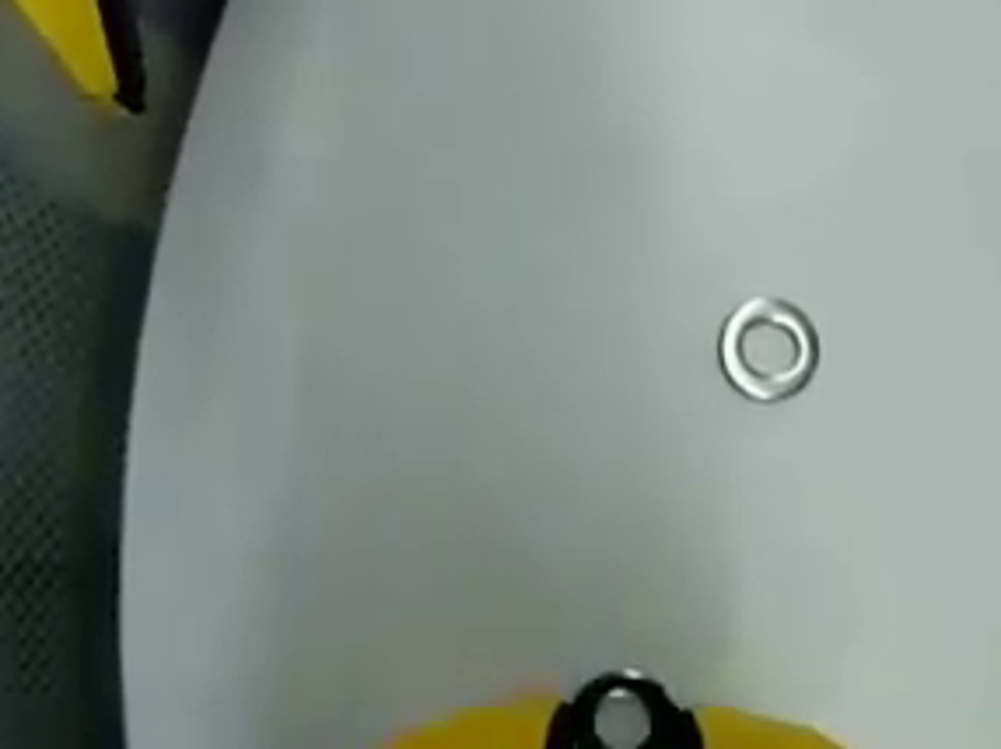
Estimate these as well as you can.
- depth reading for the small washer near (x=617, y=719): 12.1 cm
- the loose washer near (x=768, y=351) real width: 1.9 cm
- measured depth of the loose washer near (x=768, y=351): 13.5 cm
